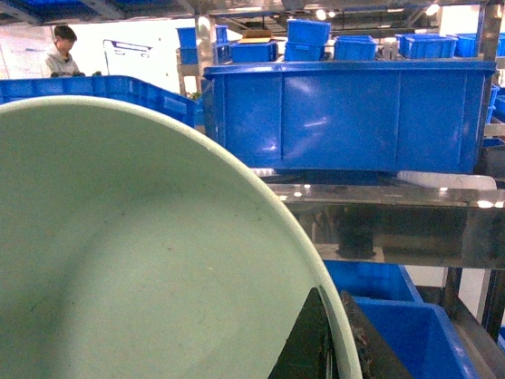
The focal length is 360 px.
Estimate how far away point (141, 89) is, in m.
0.707
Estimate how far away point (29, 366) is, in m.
0.112
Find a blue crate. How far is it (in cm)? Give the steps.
Position in the image: (374, 115)
Opposite edges: (206, 116), (480, 116)
Size in pixels = 480 − 206 = 274 px
Real size ≈ 47.9 cm
Distance = focal length × real size ÷ size in pixels = 360 × 47.9 ÷ 274 = 62.9 cm
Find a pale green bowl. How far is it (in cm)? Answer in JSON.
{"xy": [159, 274], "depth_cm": 11.3}
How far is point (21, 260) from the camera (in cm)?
10.9
